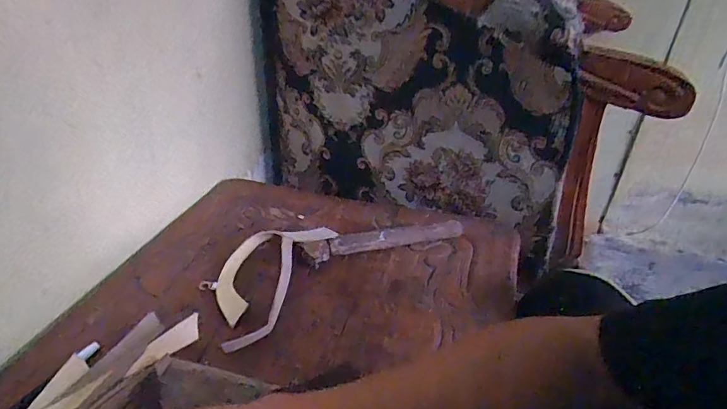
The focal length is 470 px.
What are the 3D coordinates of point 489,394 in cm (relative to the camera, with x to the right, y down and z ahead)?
(9.5, 14.4, 35.6)

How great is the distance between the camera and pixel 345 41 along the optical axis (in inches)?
25.84

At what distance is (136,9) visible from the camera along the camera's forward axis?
21.21 inches

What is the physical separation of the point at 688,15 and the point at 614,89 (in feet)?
2.484

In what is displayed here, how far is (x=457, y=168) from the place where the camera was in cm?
67.7

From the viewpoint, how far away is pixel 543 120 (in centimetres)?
60.8

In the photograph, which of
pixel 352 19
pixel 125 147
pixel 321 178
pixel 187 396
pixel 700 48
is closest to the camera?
pixel 187 396

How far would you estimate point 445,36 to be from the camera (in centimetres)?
59.7

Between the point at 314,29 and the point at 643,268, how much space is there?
1119 millimetres

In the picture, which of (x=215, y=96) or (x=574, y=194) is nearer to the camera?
(x=574, y=194)

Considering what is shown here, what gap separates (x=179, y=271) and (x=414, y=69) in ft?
1.299

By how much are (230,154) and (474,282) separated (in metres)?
0.448

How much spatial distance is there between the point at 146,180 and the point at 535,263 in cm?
53.2

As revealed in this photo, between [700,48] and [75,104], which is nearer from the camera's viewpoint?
[75,104]

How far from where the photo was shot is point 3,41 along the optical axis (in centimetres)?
40.0

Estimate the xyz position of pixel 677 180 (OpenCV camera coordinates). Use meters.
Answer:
(0.845, -0.064, 1.268)

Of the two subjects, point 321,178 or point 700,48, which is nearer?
point 321,178

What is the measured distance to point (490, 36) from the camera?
0.575 metres

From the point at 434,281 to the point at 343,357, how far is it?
0.508 ft

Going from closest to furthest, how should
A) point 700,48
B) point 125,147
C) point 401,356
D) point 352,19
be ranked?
point 401,356, point 125,147, point 352,19, point 700,48

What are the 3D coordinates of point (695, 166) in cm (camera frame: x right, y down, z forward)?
(86.8, -9.8, 123.3)

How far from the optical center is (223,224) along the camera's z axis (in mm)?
653

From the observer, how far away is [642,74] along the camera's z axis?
551mm
